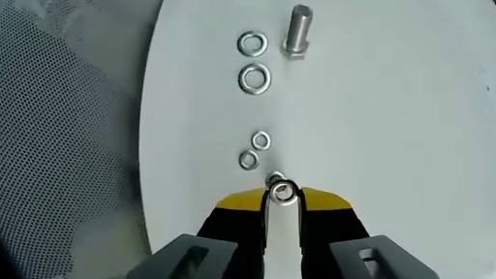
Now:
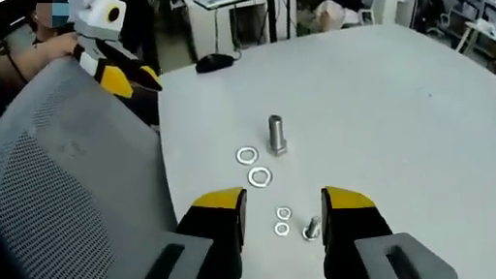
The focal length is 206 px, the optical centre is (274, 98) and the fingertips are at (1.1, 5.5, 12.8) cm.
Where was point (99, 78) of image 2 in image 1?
out of view
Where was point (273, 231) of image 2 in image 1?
[238, 158]
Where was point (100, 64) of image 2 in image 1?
out of view
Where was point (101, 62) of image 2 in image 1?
out of view
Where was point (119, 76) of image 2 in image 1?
out of view
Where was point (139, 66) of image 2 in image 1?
out of view
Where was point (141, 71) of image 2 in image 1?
out of view
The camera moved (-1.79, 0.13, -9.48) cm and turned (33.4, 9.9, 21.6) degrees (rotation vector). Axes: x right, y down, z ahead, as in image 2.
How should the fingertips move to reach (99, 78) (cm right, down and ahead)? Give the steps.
Same point in image 1: out of view, so can't triangulate
Depth by eye: about 18.2 cm
Right of the camera: about -21.4 cm
Down from the camera: about -2.4 cm
From the fingertips = (right, down, depth) - fingertips = (-21.4, -2.4, 18.2) - (1.1, 5.5, 12.8) = (-22.5, -7.9, 5.4) cm
If I closed now, would that point be between the fingertips? no
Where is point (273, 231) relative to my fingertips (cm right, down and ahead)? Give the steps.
Same point in image 1: (238, 158)
Lens distortion: too large to triangulate
Depth by eye: about 21.4 cm
Right of the camera: about -0.1 cm
Down from the camera: about 16.3 cm
From the fingertips = (right, down, depth) - fingertips = (-0.1, 16.3, 21.4) - (1.1, 5.5, 12.8) = (-1.2, 10.8, 8.6) cm
If I closed now, would that point be between the fingertips? no
